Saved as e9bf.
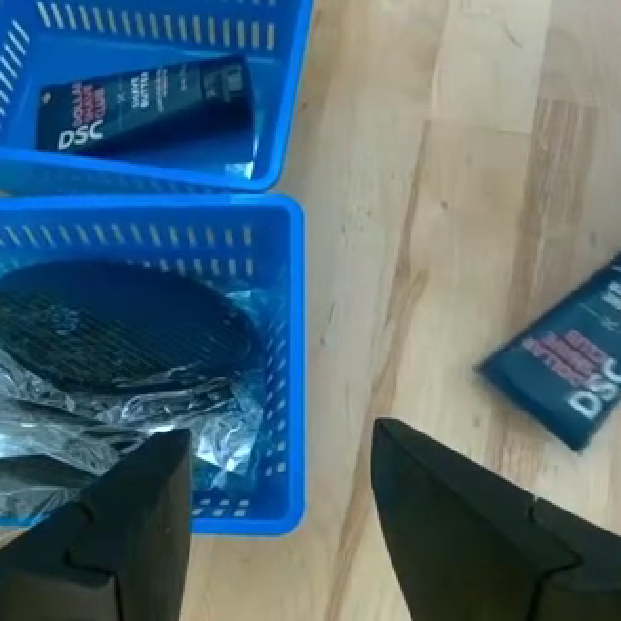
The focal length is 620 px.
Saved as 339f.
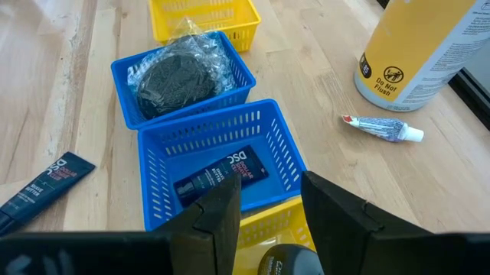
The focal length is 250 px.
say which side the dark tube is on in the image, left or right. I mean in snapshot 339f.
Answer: left
